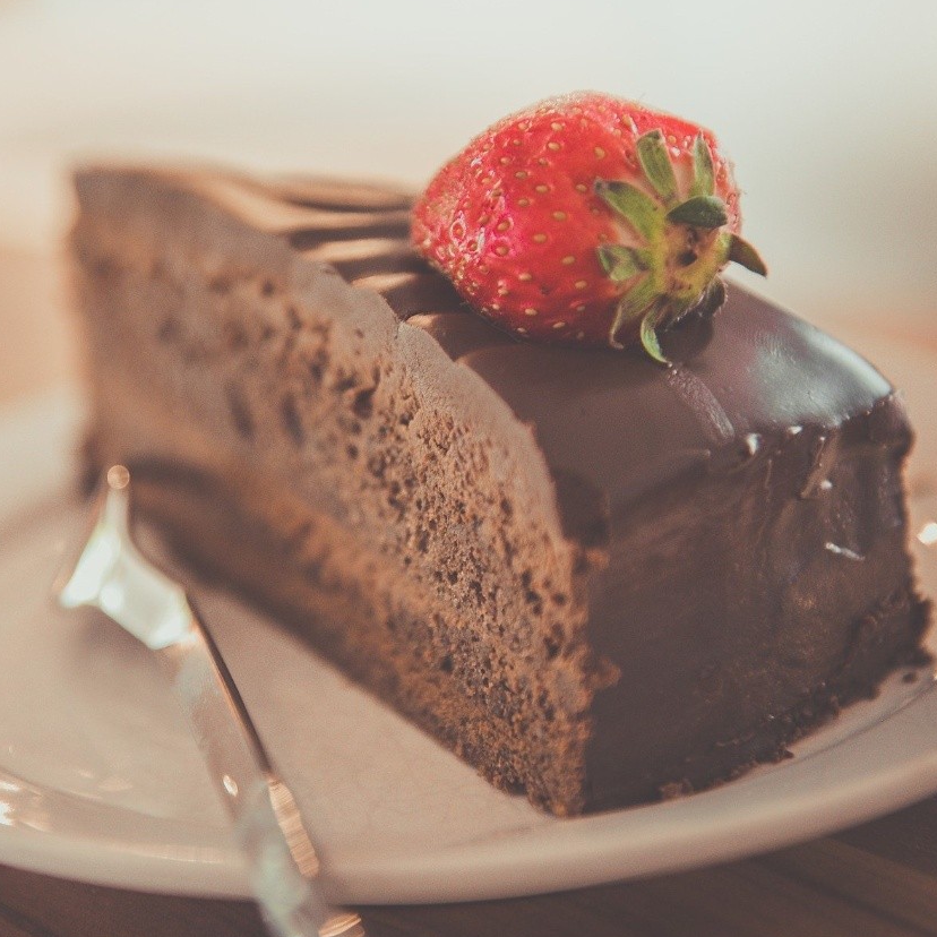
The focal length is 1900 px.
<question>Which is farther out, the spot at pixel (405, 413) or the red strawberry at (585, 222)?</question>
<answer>The spot at pixel (405, 413)</answer>
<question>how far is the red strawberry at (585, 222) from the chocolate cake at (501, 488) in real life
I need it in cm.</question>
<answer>3.3 cm</answer>
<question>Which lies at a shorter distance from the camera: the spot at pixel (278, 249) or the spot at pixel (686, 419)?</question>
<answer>The spot at pixel (686, 419)</answer>
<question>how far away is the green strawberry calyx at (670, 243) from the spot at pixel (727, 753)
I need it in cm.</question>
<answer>6.0 cm</answer>
